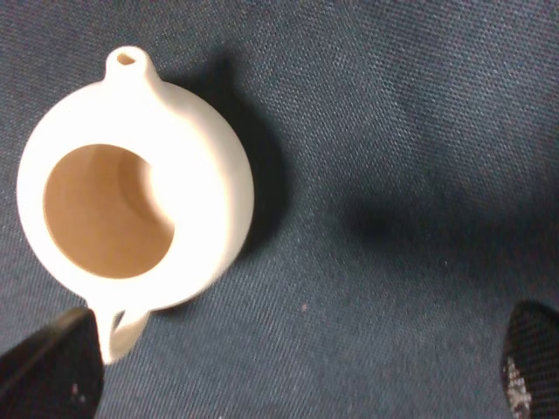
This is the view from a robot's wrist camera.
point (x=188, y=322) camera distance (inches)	10.1
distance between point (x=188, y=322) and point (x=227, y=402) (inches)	1.8
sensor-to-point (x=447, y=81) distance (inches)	8.3
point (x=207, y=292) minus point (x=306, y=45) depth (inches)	1.4
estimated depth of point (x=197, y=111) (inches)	7.4
